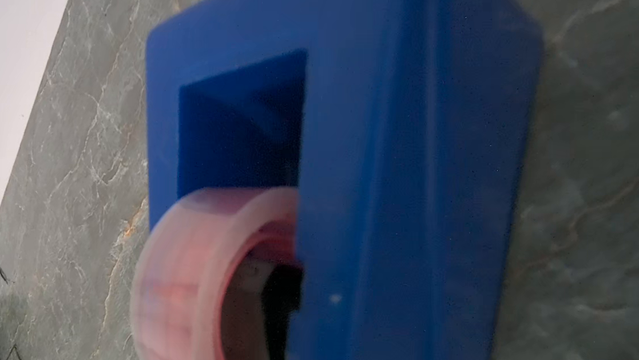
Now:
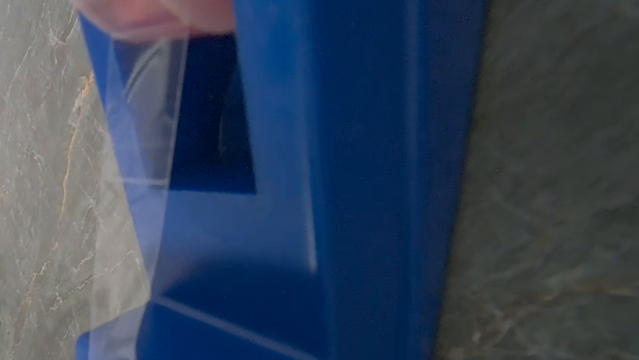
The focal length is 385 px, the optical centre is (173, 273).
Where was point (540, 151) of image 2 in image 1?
out of view
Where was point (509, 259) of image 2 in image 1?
out of view
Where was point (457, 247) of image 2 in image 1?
out of view
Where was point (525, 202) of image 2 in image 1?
out of view
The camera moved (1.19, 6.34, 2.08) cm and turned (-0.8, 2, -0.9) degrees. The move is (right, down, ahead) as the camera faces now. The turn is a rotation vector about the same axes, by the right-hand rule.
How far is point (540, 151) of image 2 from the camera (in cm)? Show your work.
Same point in image 1: out of view, so can't triangulate
Depth ≈ 7.3 cm
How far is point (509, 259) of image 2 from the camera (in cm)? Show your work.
Same point in image 1: out of view, so can't triangulate
Depth ≈ 7.8 cm
